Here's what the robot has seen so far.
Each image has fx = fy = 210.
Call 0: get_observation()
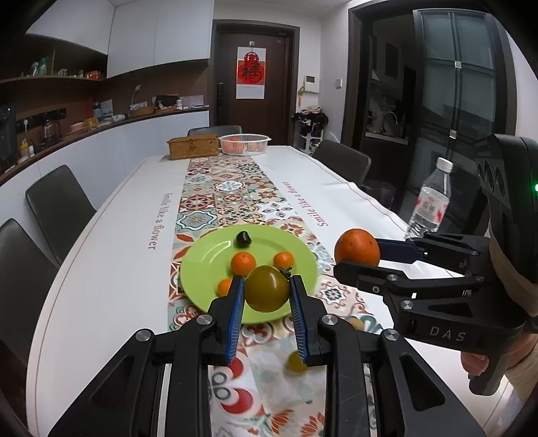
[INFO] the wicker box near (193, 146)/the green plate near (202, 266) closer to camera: green plate
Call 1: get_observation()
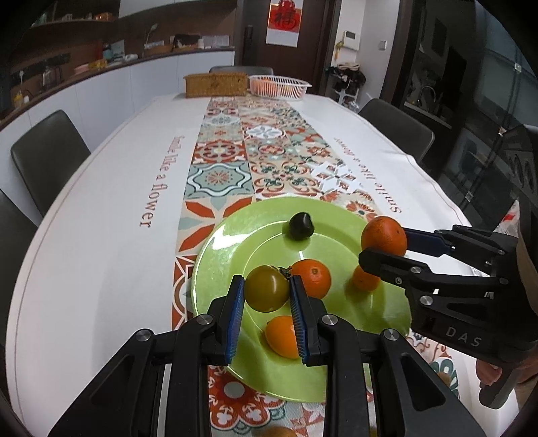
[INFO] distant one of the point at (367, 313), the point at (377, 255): point at (367, 313)
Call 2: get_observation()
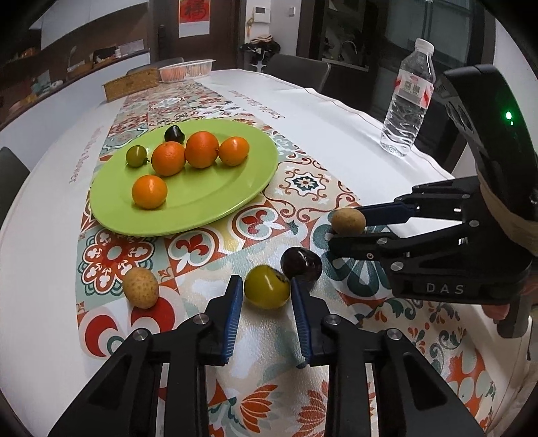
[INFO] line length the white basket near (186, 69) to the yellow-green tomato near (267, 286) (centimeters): 93.0
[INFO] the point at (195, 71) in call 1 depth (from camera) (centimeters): 124.7
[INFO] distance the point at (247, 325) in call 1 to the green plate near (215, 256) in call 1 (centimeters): 7.0
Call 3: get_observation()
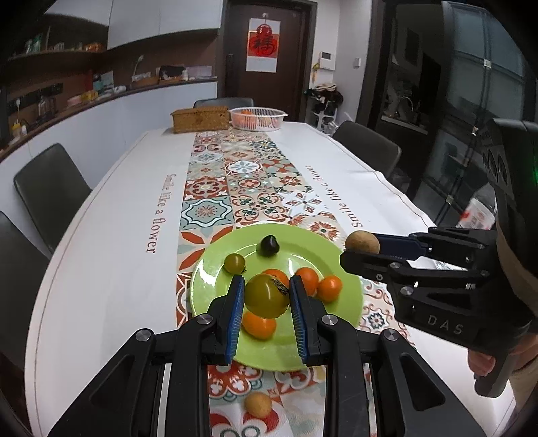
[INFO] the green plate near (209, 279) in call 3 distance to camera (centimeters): 24.7
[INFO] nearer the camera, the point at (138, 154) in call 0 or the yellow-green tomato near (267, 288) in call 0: yellow-green tomato near (267, 288) in call 0
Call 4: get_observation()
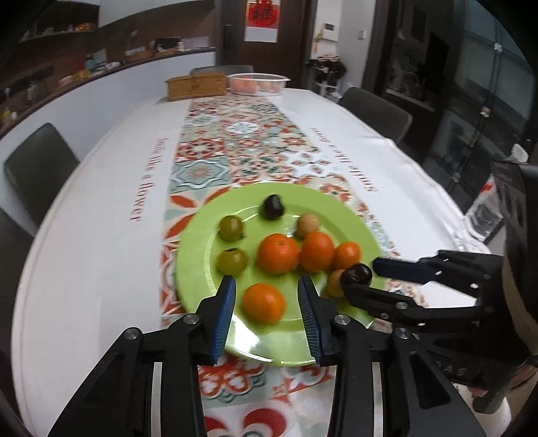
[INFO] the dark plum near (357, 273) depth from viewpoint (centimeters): 14.2
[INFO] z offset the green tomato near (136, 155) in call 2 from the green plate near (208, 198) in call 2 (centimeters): 2.9
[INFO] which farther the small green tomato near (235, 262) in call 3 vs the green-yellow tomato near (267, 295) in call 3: small green tomato
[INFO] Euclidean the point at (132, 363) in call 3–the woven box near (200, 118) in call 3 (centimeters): 92.0
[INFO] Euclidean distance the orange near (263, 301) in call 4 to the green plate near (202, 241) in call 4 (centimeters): 9.2
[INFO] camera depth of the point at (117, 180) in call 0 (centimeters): 142.3
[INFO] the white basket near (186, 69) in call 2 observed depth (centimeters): 62.8
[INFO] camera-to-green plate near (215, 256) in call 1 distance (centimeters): 18.7
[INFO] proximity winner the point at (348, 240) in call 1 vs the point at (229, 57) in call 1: point at (348, 240) in call 1
